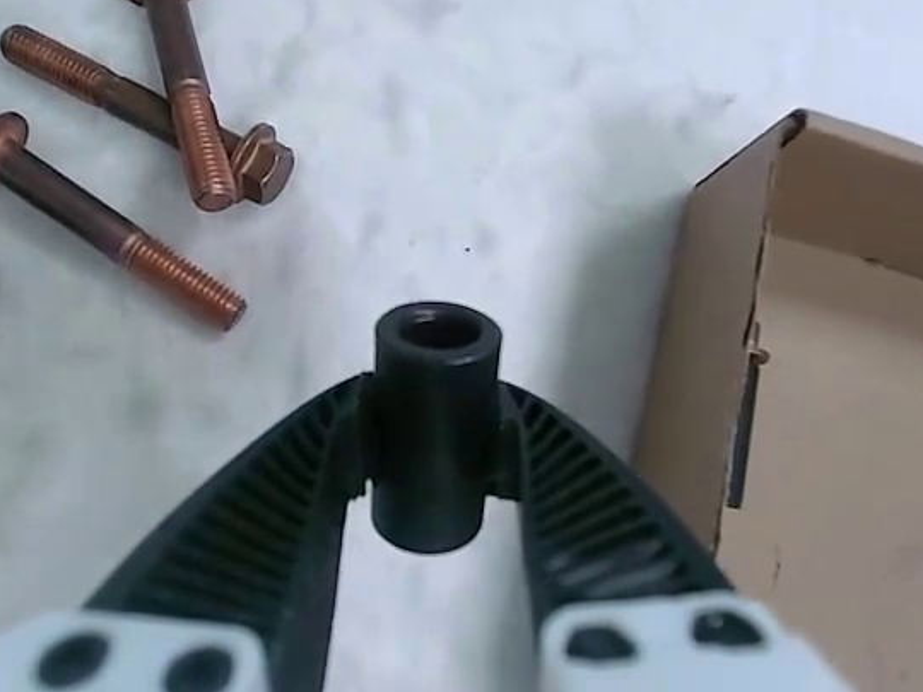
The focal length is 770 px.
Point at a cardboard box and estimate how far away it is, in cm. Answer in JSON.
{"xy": [828, 351], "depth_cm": 21.2}
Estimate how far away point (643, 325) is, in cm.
20.5
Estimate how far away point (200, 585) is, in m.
0.084
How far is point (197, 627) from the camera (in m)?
0.075
